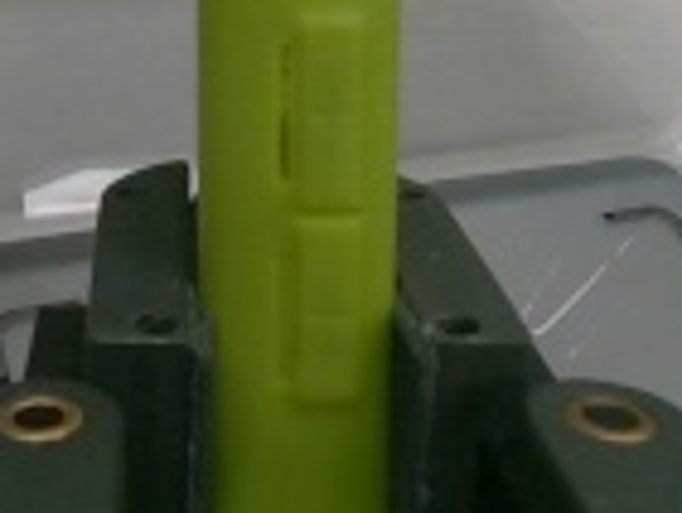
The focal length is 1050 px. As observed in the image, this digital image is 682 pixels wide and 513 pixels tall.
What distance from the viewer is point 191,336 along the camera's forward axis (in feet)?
0.265

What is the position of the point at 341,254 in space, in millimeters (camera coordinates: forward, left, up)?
(84, 0, 0)

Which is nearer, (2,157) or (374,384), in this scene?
(374,384)

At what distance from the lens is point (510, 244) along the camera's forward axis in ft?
0.917

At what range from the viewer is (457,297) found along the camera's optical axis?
86mm

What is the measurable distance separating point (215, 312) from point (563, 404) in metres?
0.027

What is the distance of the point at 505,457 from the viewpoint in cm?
7.9

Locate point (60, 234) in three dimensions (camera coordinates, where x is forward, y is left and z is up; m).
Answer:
(0.237, 0.065, 0.005)

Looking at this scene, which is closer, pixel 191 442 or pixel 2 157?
pixel 191 442

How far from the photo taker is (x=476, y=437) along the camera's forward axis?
0.271ft

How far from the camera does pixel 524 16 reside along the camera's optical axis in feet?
1.117

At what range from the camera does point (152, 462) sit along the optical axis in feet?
0.262

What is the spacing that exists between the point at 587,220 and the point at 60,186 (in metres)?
0.140

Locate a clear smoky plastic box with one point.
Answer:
[631, 171]

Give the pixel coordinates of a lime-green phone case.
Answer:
[297, 147]

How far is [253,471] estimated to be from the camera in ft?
0.283
